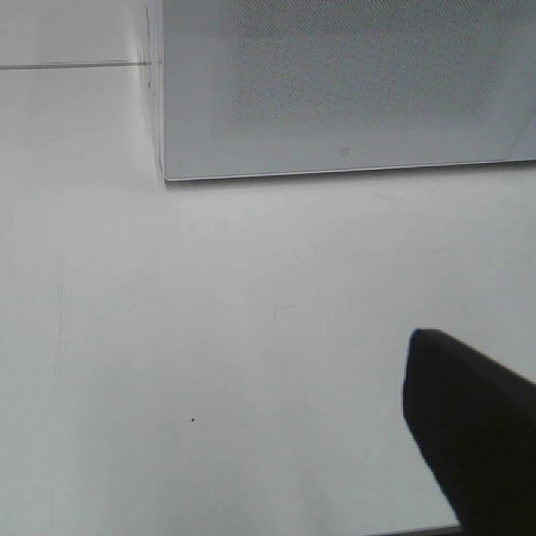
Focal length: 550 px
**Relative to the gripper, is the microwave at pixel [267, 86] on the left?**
No.

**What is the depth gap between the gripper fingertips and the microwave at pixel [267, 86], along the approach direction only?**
Approx. 379 mm.

